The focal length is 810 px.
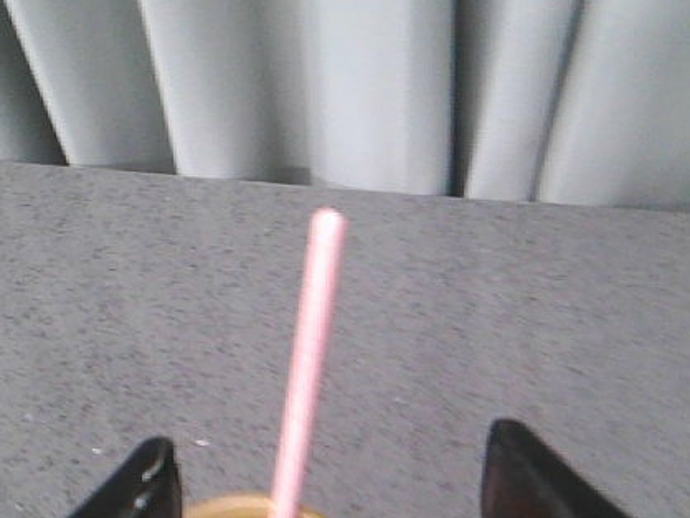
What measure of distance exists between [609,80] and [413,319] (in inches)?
6.60

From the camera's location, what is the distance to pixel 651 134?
0.48m

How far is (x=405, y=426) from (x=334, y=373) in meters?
0.05

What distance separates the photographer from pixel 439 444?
0.40 m

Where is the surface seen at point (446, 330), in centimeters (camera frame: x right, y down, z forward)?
(5.6, 4.0, 45.0)

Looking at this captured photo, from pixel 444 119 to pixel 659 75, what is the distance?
121 mm

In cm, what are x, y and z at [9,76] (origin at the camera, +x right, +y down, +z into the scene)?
(-23.0, -12.5, 55.6)

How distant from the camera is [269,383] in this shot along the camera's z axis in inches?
16.96

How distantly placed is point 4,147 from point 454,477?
0.40 m

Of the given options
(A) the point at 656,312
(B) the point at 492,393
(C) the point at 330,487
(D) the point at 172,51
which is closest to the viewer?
(C) the point at 330,487

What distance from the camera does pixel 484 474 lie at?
0.12 metres

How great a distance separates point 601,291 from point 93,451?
0.29m

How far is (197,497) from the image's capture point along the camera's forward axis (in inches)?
15.23

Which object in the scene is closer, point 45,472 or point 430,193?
point 45,472

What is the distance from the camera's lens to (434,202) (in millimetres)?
522

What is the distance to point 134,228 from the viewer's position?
1.700 feet

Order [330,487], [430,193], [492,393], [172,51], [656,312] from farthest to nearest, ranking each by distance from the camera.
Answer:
1. [430,193]
2. [172,51]
3. [656,312]
4. [492,393]
5. [330,487]

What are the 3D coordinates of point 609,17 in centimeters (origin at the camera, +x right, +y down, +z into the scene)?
(13.5, -12.3, 42.1)

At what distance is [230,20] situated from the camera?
484 millimetres

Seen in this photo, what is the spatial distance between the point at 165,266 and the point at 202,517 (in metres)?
0.27

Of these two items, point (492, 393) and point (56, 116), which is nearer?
point (492, 393)

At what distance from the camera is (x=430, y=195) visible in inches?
20.75

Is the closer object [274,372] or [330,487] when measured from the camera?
[330,487]
